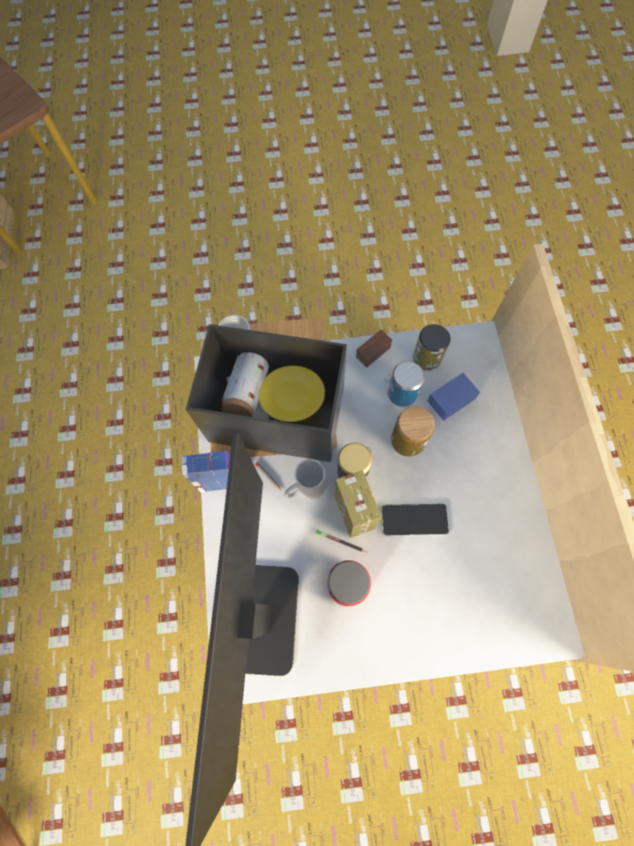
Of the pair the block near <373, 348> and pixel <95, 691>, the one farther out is pixel <95, 691>.
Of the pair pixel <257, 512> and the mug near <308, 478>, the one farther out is the mug near <308, 478>.
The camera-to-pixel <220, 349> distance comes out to 123 centimetres.
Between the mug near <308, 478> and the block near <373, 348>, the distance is 36 centimetres.
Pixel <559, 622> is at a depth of 113 centimetres.
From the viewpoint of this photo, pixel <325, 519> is 121 centimetres away.
